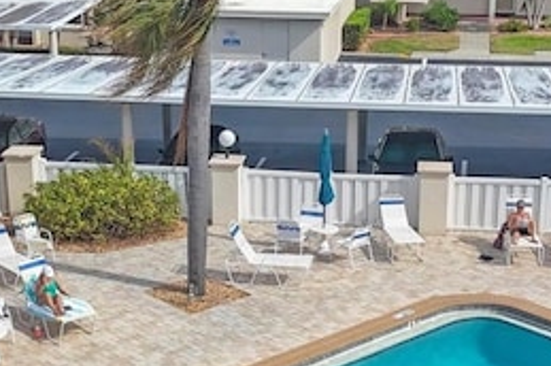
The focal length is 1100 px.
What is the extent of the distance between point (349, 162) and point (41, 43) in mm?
21986

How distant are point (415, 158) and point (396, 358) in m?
7.74

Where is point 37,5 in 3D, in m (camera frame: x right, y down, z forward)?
(-7.29, -5.43, 33.67)

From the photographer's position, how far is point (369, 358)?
1700 centimetres

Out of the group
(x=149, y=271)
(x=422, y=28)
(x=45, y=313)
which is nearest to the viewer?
(x=45, y=313)

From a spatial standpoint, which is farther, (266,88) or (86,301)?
(266,88)

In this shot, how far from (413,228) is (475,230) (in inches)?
50.8

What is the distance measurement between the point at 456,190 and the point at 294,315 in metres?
5.27

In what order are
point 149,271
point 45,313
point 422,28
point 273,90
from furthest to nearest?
point 422,28 > point 273,90 > point 149,271 > point 45,313

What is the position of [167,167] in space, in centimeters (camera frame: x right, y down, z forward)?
(-223, -33, 2261)

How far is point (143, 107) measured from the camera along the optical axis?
3223 cm

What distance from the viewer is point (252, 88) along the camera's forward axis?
23705mm

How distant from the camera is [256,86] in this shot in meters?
23.9

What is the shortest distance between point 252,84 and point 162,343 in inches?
340

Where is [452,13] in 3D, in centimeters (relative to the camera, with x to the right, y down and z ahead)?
(761, -729, 4785)

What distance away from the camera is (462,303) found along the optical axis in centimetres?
1851

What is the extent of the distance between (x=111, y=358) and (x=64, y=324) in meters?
1.47

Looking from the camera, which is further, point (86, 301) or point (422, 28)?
point (422, 28)

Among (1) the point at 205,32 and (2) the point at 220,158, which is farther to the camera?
(2) the point at 220,158

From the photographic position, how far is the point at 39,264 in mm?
17900

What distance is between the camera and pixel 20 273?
17.8 m

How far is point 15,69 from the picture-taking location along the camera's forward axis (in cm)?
2532

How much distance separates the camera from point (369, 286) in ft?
63.1
